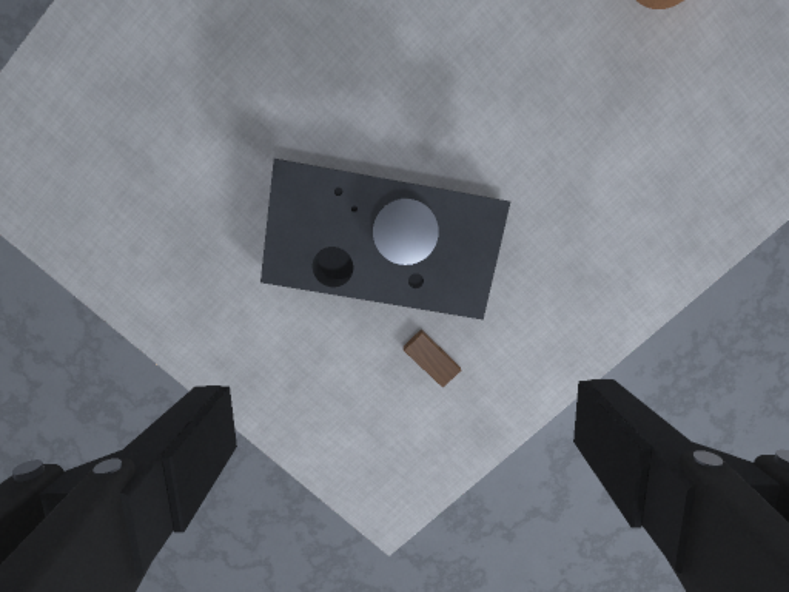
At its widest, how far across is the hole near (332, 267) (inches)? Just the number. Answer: 1.3
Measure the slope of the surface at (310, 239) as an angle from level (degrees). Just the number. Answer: 0
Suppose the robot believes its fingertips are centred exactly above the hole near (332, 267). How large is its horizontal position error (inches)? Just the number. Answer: 1.9
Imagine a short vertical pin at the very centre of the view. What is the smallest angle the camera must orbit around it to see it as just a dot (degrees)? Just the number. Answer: 14
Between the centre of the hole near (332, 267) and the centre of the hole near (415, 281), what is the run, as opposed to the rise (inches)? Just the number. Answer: 2.6
